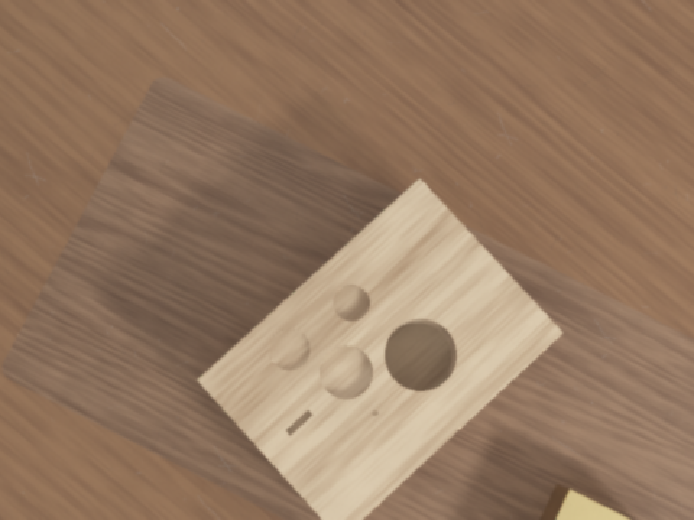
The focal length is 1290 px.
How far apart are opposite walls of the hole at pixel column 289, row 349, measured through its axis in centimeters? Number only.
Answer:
2.8
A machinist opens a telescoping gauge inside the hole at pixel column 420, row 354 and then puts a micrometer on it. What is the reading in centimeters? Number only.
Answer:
4.9
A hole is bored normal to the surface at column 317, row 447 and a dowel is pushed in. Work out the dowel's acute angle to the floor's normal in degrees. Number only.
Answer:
0
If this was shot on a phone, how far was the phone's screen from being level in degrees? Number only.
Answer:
6
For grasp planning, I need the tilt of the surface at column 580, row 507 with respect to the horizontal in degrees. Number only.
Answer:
0
